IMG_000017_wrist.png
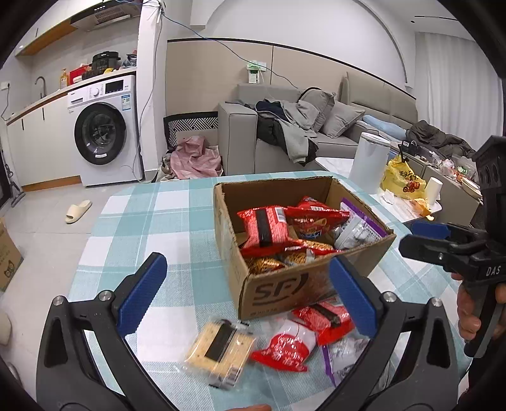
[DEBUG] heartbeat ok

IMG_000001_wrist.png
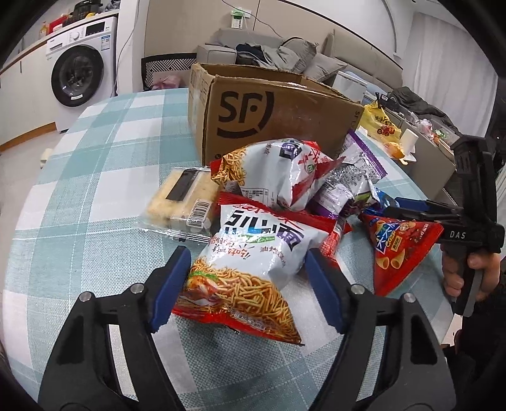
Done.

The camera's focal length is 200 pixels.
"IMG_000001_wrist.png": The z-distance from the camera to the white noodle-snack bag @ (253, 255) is 10.7 centimetres.
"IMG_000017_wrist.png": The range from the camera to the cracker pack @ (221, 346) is 19.5 centimetres.
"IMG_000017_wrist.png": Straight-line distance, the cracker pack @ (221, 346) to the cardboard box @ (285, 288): 11.5 centimetres.
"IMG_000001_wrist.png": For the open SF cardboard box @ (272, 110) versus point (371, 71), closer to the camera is the open SF cardboard box @ (272, 110).
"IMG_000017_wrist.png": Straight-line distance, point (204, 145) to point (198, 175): 77.8 centimetres.
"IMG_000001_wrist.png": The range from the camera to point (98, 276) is 13.7 centimetres.
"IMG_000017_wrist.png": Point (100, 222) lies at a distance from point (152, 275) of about 46.1 centimetres.
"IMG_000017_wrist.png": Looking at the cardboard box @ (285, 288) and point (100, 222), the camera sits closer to the cardboard box @ (285, 288).
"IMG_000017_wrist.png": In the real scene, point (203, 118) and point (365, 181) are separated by 202.6 centimetres, point to point.
